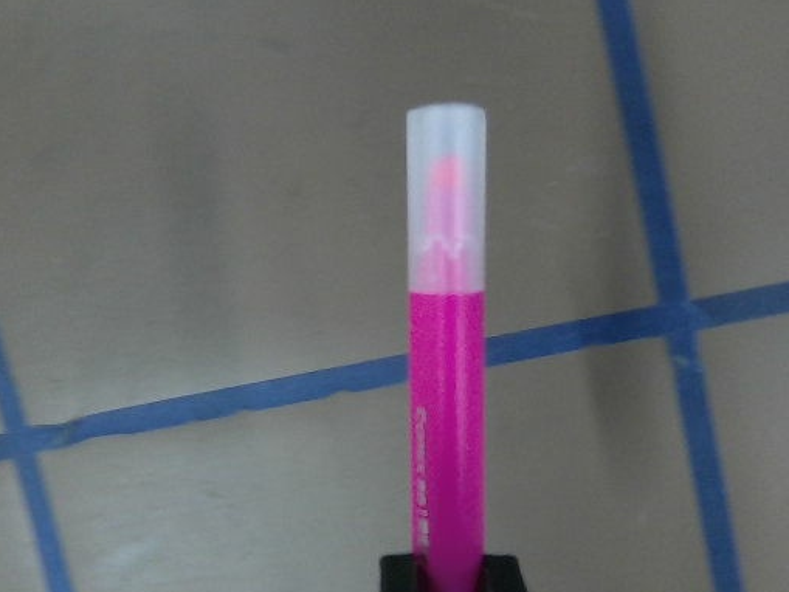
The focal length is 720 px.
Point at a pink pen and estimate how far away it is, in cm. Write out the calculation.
Location: (445, 134)
Edge pixels: (411, 409), (482, 409)
Span in the image = 482 - 411 = 71 px
Physical span ≈ 1.4 cm
Depth = focal length * physical span / span in the image = 720 * 1.4 / 71 = 14.2 cm
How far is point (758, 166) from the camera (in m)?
0.229
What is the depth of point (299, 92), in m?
0.242
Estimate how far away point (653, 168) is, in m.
0.233
